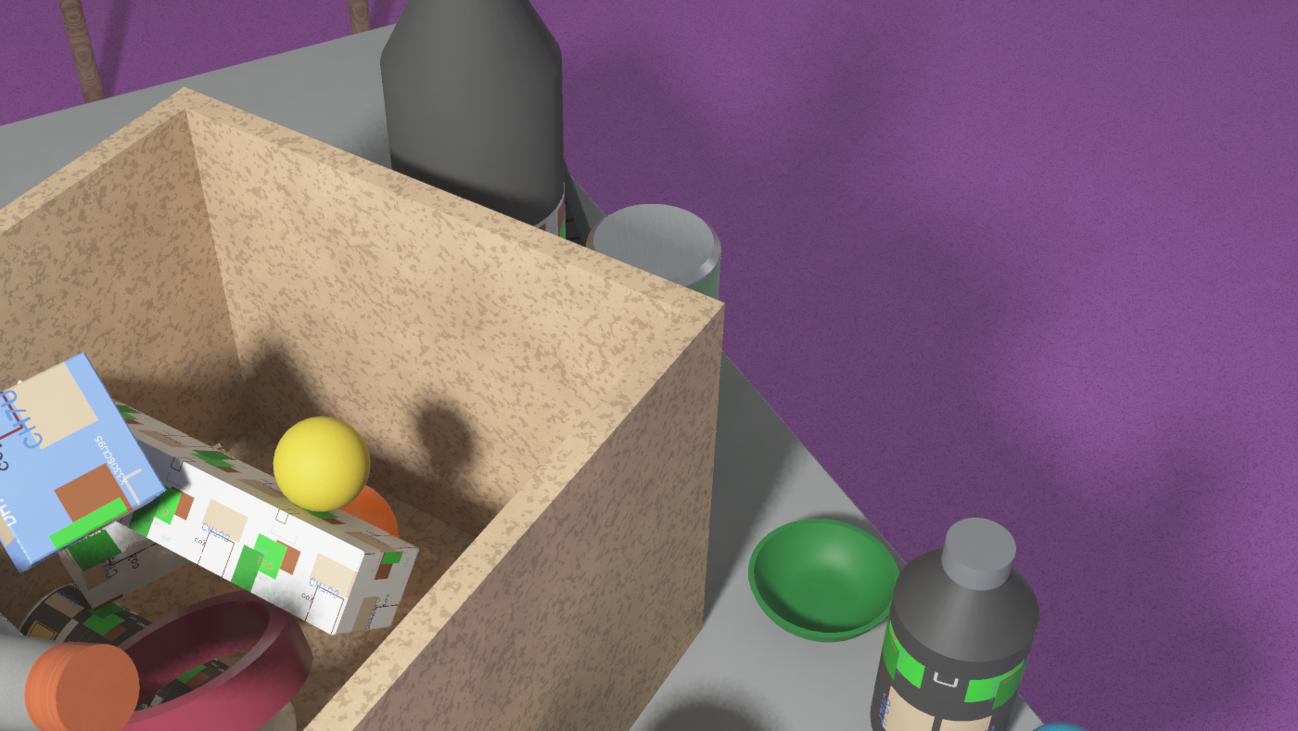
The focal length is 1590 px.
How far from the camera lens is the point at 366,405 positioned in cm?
82.9

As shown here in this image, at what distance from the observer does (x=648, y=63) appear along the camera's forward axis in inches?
92.74

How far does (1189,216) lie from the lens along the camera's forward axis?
2110 mm

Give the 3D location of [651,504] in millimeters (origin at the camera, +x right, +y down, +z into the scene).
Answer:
(1, 59, 674)

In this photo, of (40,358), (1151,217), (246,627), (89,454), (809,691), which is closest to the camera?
(89,454)

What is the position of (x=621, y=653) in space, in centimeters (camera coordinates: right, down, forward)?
(-1.2, 12.9, 71.3)

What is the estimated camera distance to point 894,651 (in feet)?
2.357

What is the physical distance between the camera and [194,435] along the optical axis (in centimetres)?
85.9

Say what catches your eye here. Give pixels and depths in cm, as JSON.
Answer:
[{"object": "ball", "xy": [322, 464], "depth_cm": 64.5}, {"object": "bowl", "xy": [822, 579], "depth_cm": 83.2}]

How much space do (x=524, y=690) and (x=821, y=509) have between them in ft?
0.955

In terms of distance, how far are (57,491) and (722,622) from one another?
1.123 feet

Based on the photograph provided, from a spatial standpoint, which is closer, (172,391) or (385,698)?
(385,698)

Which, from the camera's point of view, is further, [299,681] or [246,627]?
[246,627]

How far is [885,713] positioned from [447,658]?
0.900 feet

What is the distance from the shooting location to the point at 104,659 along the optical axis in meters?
0.500

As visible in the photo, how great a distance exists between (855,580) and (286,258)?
1.098 ft

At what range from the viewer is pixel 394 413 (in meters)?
0.819

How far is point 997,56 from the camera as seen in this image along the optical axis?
7.843 feet
